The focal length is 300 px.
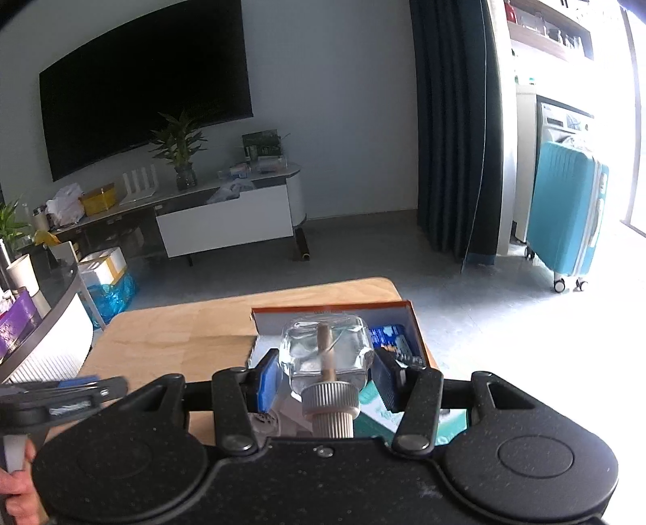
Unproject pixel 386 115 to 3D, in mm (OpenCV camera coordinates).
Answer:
(303, -850, 1326)

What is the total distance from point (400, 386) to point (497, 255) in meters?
1.410

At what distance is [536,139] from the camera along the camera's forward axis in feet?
3.419

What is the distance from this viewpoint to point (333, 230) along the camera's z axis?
63.61 inches

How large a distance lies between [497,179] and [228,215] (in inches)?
41.58

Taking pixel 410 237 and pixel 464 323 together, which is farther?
pixel 410 237

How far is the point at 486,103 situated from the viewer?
0.838 metres

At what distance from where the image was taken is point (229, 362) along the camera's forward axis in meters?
0.376

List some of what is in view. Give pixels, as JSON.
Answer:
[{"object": "clear glass bottle", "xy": [325, 353]}, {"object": "orange-rimmed box", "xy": [335, 311]}, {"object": "grey-topped side table", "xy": [49, 318]}]

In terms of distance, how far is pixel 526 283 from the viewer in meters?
1.065

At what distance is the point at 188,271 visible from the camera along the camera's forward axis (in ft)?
4.564

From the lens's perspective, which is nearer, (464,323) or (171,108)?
(464,323)

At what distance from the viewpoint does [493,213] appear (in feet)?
3.407

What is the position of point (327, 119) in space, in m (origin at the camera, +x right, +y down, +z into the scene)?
(0.007, -0.812, 1.324)

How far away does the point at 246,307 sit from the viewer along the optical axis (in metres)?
0.482

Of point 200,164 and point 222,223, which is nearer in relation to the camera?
point 222,223

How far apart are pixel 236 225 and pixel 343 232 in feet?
2.083

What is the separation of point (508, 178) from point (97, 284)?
175.7cm
